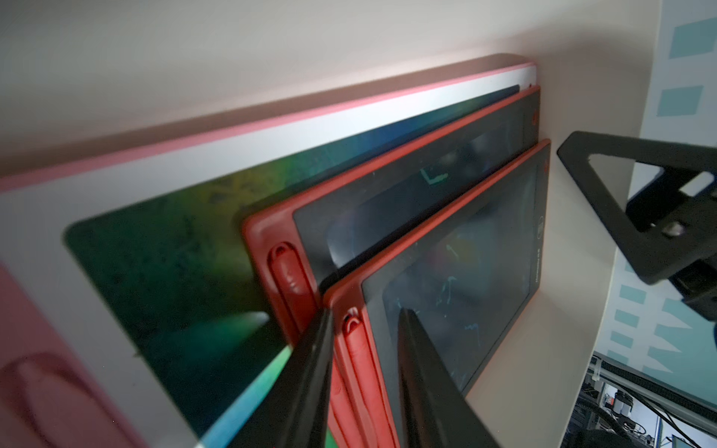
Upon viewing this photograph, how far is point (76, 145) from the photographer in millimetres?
60

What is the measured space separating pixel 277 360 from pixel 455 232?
104 millimetres

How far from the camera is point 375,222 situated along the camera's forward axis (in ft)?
0.358

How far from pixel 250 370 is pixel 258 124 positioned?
78 millimetres

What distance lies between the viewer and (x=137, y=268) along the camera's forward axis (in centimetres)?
6.5

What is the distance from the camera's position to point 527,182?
0.595 ft

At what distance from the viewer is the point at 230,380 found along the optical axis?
8.4cm

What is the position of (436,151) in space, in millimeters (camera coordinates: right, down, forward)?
(37, -30, 121)

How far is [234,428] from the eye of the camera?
0.291 ft

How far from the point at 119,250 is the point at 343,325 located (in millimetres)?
72

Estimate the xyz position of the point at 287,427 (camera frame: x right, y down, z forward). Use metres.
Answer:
(-0.016, 0.045, 0.057)

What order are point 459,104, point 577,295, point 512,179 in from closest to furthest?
1. point 459,104
2. point 512,179
3. point 577,295

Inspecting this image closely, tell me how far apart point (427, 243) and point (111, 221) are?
0.115 meters

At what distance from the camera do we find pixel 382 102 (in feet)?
0.326

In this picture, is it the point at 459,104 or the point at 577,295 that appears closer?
the point at 459,104

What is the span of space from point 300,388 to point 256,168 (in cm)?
6.1

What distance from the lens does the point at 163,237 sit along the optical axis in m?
0.068

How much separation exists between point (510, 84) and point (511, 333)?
8.37 inches

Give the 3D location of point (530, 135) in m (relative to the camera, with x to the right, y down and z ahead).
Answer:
(0.123, -0.056, 0.181)

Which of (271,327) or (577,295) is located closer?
(271,327)

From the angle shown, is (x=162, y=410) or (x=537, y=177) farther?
(x=537, y=177)

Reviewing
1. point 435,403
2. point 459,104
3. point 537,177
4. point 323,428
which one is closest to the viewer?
point 435,403

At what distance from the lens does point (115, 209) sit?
0.199 ft
